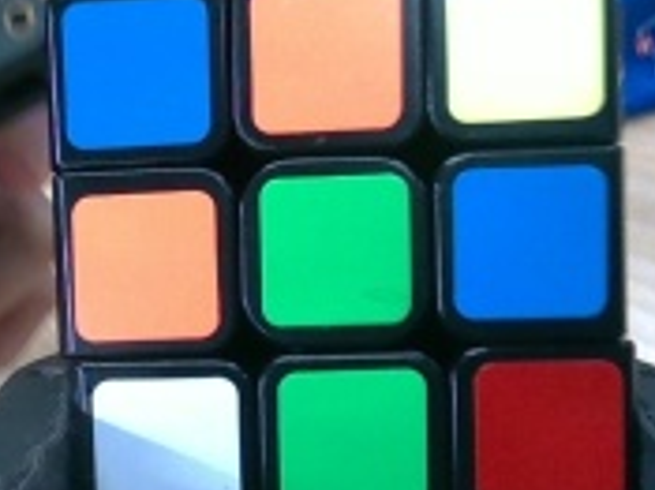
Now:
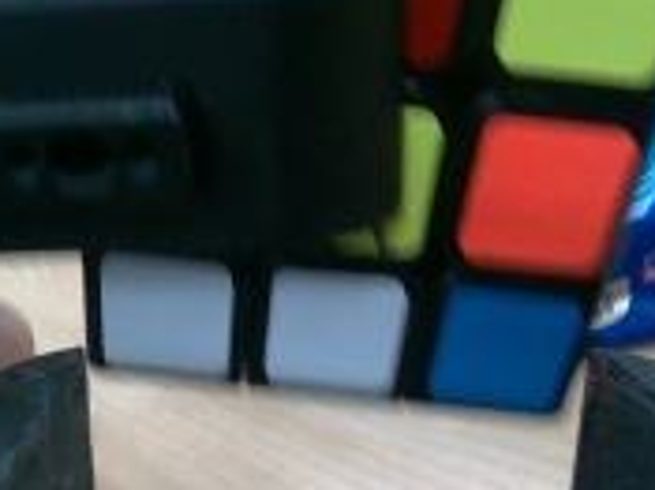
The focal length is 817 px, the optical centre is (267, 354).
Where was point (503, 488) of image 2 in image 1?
hidden
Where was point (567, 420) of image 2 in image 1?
hidden
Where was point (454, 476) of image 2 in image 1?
hidden
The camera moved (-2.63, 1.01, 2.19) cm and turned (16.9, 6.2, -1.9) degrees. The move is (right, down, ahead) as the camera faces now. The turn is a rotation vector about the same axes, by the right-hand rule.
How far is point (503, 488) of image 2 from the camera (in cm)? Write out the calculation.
Match in image 1: hidden, so can't triangulate
Depth by eye ≈ 21.4 cm
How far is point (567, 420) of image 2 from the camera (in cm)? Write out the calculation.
Match in image 1: hidden, so can't triangulate
Depth by eye ≈ 22.1 cm
